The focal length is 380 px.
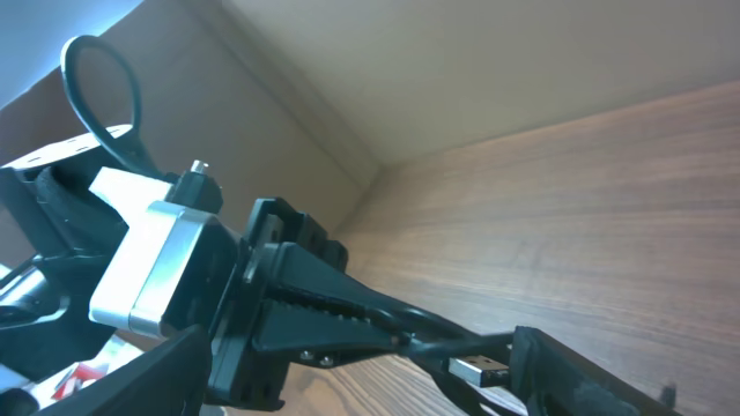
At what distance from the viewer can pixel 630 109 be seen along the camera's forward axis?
60.2 centimetres

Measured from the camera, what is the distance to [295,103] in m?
1.062

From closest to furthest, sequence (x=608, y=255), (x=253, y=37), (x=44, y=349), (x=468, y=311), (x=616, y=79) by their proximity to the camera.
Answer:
(x=44, y=349), (x=608, y=255), (x=468, y=311), (x=616, y=79), (x=253, y=37)

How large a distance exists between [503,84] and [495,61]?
0.051 m

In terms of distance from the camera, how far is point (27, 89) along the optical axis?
2.596ft

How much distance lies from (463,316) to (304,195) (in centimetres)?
64.1

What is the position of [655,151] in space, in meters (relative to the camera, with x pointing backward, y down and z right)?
(-0.512, -0.076, 0.398)

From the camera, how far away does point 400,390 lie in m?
0.530

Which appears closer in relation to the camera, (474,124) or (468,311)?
(468,311)

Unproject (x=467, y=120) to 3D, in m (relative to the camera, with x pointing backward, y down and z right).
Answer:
(-0.851, -0.196, 0.231)

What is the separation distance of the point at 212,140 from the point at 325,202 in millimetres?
348

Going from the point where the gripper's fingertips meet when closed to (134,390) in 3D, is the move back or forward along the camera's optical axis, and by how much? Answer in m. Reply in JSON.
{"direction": "back", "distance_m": 0.032}

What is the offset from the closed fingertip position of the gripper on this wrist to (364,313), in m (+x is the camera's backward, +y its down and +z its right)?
(-0.066, 0.011, 0.000)

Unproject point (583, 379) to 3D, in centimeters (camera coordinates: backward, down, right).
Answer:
(-6.7, 3.1, 3.9)

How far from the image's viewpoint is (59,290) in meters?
0.206

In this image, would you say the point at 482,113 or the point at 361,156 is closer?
the point at 482,113

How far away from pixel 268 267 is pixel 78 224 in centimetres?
10.3

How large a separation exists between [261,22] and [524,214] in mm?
801

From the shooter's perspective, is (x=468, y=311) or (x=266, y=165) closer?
(x=468, y=311)

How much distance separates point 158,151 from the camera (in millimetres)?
891

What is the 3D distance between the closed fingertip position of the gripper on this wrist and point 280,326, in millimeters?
76

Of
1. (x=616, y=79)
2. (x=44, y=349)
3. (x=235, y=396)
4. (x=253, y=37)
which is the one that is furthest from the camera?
(x=253, y=37)

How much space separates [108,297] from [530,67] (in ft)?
2.375

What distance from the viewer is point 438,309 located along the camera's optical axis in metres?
0.591

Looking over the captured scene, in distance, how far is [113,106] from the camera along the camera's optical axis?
2.774ft

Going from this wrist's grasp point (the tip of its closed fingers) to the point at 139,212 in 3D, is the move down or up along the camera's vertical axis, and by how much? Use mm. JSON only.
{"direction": "up", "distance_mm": 33}

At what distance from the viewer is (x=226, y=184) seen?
963 millimetres
